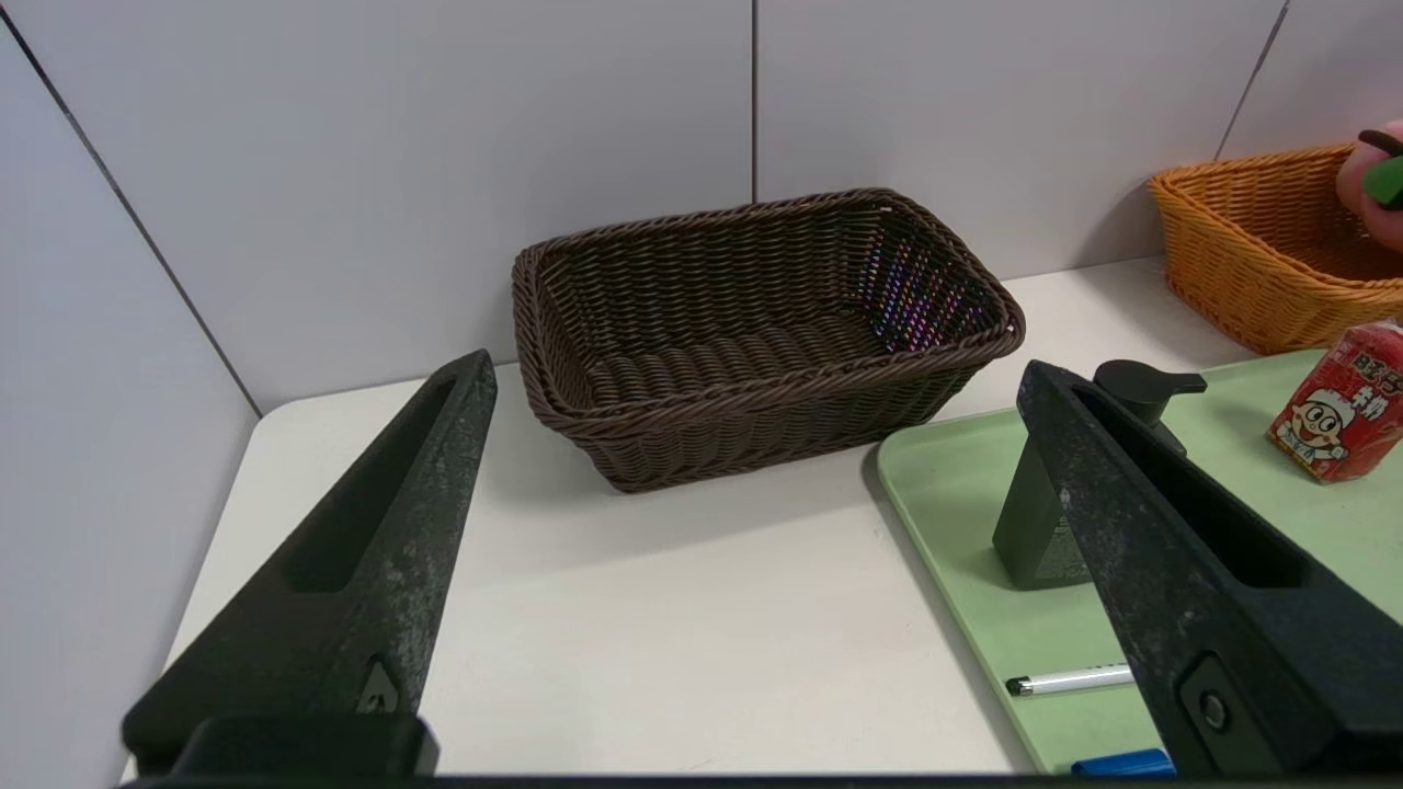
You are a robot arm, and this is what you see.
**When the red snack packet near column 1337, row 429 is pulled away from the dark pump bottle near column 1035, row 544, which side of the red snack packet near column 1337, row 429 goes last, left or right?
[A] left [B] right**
A

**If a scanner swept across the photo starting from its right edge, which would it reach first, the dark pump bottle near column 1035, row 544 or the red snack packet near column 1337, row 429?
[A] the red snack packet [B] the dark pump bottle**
A

